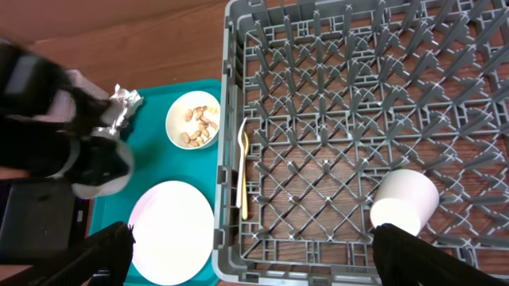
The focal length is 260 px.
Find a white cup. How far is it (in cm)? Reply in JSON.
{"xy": [406, 202], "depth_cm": 30.5}
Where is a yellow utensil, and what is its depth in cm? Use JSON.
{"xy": [245, 191], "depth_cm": 45.5}
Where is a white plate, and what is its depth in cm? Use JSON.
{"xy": [172, 230], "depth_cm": 49.6}
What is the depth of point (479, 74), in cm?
42.3
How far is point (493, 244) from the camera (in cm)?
35.7
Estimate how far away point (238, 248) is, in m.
0.440
